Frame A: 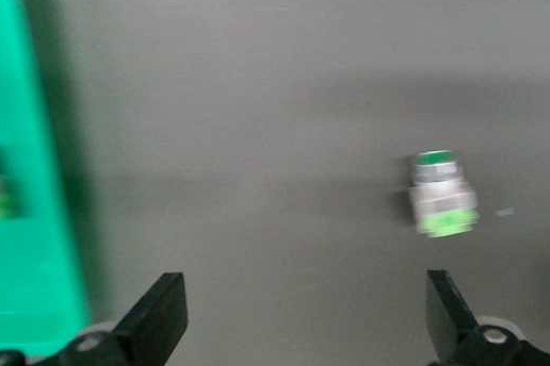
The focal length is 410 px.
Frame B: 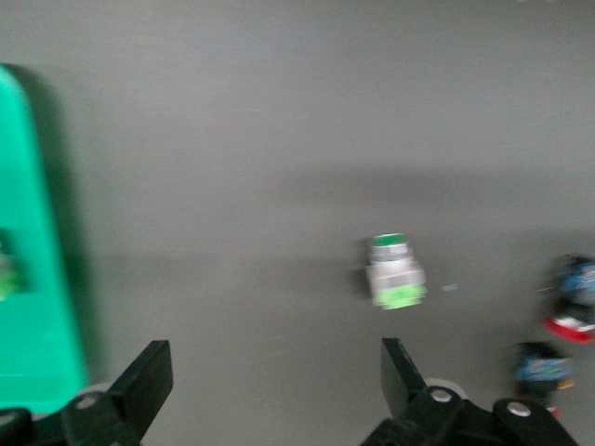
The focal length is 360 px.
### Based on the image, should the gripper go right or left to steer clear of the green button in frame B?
left

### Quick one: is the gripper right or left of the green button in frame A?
left

